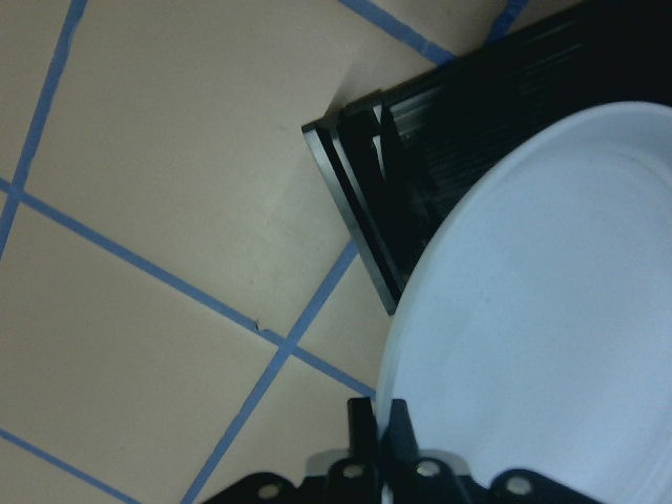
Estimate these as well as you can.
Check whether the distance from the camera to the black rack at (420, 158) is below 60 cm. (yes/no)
Yes.
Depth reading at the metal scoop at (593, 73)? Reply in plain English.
I don't see the metal scoop anywhere in the frame.
